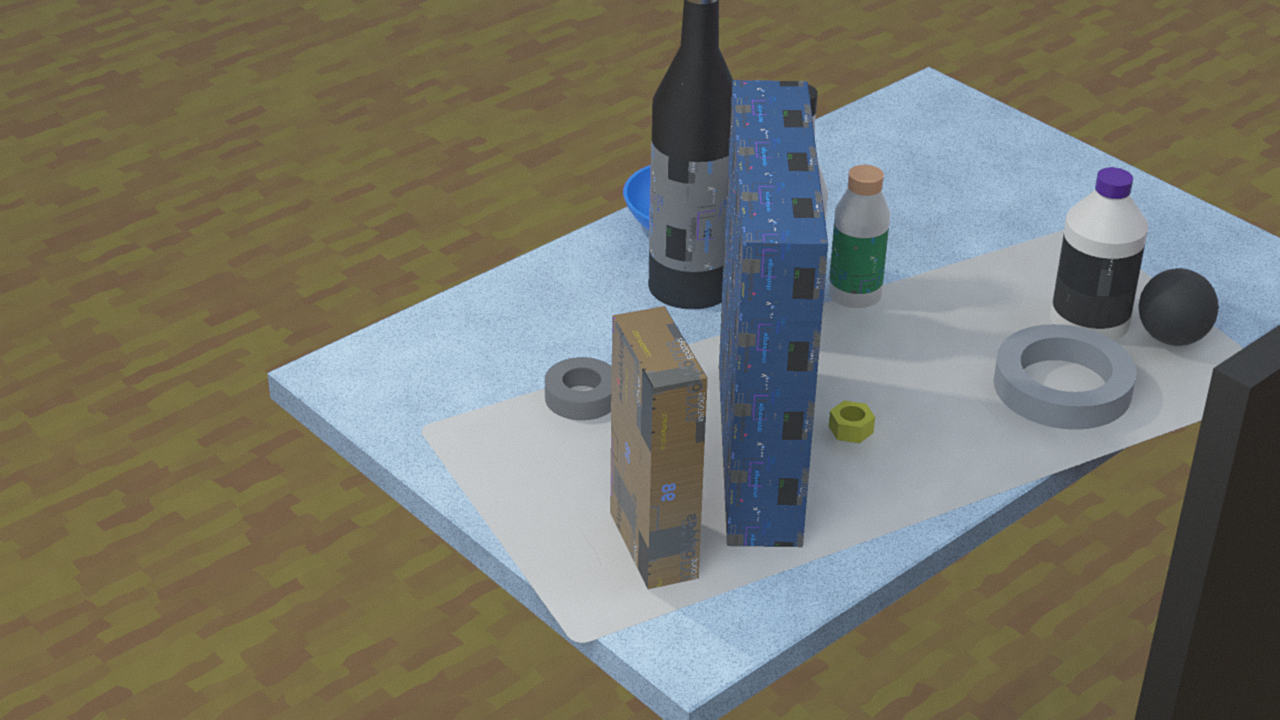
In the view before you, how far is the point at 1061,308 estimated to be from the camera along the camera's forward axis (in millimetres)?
1793

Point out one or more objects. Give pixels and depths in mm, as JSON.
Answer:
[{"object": "box", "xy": [657, 445], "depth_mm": 1452}, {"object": "nut", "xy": [851, 421], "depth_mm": 1670}]

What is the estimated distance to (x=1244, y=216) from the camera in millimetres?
3527

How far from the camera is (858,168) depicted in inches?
70.12

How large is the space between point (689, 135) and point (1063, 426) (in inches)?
15.28

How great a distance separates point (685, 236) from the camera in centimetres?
177.9

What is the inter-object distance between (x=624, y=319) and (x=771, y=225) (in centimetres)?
13.3

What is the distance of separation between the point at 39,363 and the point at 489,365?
158.7 centimetres

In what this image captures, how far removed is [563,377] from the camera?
1.711 meters

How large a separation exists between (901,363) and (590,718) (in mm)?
956

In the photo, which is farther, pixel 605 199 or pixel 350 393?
pixel 605 199

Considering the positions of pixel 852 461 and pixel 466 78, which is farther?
pixel 466 78

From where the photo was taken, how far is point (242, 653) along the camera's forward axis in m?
2.645

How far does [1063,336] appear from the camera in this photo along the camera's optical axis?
5.767 ft

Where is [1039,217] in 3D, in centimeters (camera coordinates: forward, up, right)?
(195.5, 13.4, 37.6)

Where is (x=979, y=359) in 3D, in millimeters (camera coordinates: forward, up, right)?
(1770, 0, 289)

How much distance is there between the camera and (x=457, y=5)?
13.486 feet
